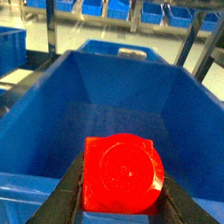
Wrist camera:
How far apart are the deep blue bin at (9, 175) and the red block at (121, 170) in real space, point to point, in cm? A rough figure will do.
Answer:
13
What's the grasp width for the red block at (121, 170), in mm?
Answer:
30
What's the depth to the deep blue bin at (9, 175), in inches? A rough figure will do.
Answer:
6
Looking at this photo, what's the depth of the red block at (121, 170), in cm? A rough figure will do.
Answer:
7
